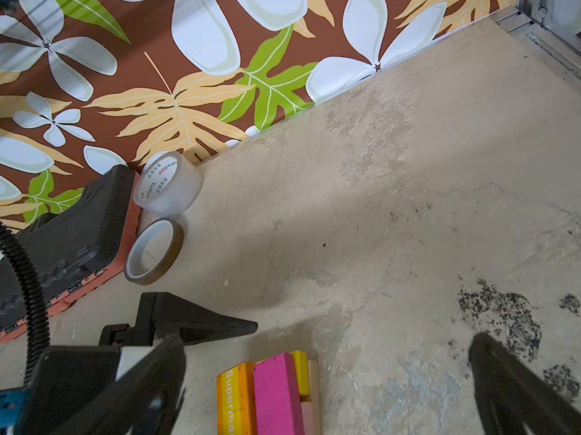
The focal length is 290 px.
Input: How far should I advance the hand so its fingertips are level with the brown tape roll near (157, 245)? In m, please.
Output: 0.287 m
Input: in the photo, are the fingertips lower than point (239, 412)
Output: No
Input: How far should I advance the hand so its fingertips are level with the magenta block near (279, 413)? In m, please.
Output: 0.050 m
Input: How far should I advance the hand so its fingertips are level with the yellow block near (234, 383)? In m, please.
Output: 0.075 m
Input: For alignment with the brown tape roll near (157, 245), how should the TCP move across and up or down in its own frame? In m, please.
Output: Left by 0.246 m, down by 0.177 m
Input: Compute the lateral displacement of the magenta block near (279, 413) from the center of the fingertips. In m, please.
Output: Left by 0.030 m
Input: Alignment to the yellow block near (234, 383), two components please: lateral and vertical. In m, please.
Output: Left by 0.069 m, down by 0.141 m
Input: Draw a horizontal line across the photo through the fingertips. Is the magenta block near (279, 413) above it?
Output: No
